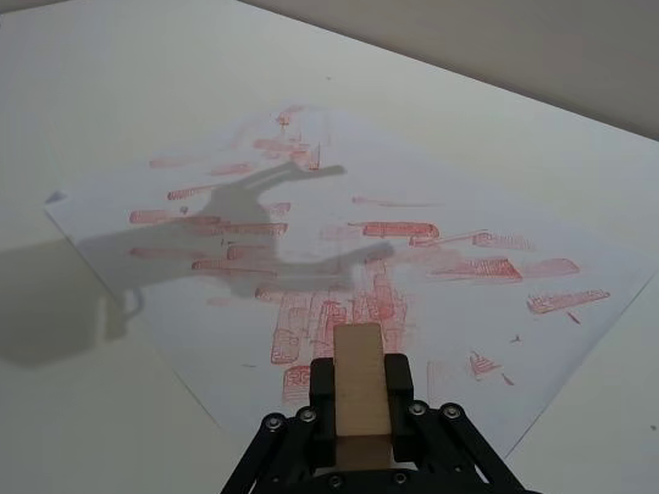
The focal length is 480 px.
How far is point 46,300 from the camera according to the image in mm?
239

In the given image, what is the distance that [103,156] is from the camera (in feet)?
1.103

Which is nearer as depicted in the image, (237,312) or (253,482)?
(253,482)

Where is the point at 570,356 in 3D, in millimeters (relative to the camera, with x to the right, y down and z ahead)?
(102, 46, 197)

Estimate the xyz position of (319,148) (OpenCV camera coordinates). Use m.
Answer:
(-0.007, -0.068, 0.330)

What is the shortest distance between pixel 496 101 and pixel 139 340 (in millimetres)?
306

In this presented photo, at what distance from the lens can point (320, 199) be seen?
287mm

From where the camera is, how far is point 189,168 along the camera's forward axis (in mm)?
320

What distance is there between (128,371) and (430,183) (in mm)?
194

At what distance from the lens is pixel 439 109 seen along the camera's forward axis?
36.5 cm

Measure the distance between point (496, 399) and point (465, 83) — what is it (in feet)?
0.964

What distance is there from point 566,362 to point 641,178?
159mm

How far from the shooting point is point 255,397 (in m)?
0.192

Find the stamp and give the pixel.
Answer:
[363, 383]

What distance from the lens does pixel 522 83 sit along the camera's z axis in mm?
377

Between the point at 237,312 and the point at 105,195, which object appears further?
the point at 105,195

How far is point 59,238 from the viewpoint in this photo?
27.4cm

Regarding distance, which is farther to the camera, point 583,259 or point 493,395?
point 583,259
